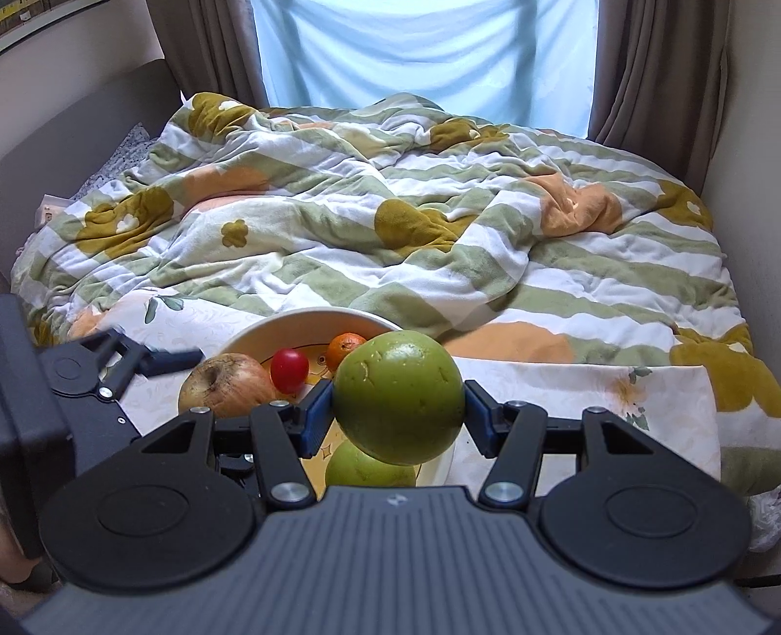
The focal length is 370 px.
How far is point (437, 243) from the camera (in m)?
0.59
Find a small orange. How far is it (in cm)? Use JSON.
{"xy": [342, 340], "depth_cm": 25.6}
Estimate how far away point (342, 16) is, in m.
1.04
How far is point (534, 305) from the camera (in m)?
0.54
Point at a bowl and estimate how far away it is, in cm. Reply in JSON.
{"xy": [305, 329], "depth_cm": 28.3}
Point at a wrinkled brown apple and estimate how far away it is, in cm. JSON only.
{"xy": [229, 382], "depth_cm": 20.5}
